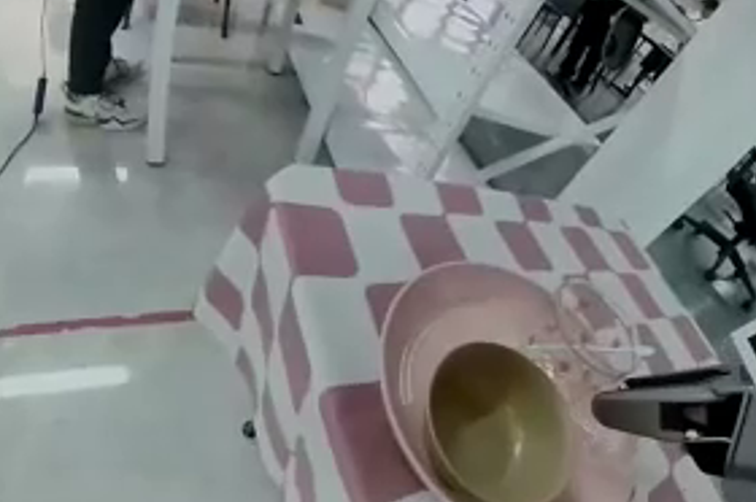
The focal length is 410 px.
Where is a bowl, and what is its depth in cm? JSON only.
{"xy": [500, 430], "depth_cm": 29.9}
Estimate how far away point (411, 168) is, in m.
1.403
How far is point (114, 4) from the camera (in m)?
0.817
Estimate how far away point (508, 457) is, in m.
0.289
